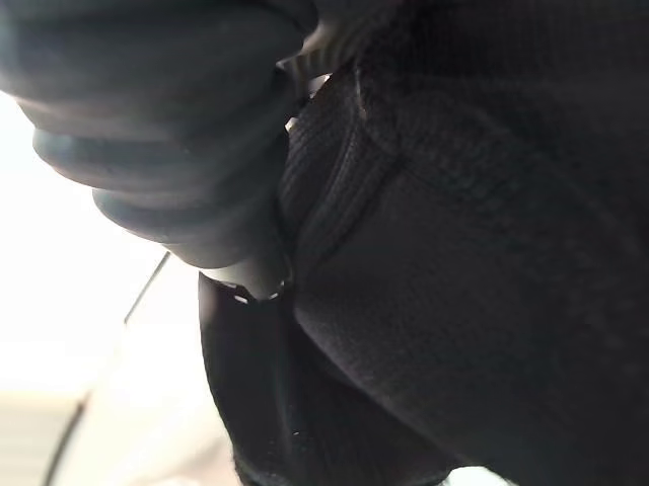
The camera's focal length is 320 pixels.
Would you say the spot at pixel (264, 152) lies more than 30 millimeters from where the camera is?
Answer:
Yes
Estimate the camera's range to the spot at pixel (428, 395). Roughly is fine. Answer in a sentence.
Answer:
The spot at pixel (428, 395) sits about 57 millimeters away.
Range to the spot at pixel (397, 101)? Roughly is fine. Answer in a sentence.
Answer:
The camera is 61 millimeters from the spot at pixel (397, 101).
distance camera the spot at pixel (114, 153)
Roughly is fine. Answer in a sentence.
Answer:
The spot at pixel (114, 153) sits about 53 millimeters away.
Now determine: the spot at pixel (280, 75) or the spot at pixel (585, 162), which is farther from the camera? Answer in a sentence.
Answer:
The spot at pixel (280, 75) is the farther one.
distance the spot at pixel (244, 64) and the spot at pixel (264, 152)
Roughly is fine. Tell me briefly.
Answer:
roughly 22 millimeters
From the camera, how far is the spot at pixel (244, 64)? Roughly is fine. Tell me briefly.
Answer:
44 millimeters from the camera.
For the log: distance between the spot at pixel (397, 101) and the spot at pixel (585, 162)? Roughly is fine. Tell me briefly.
Answer:
Looks like 33 millimeters.
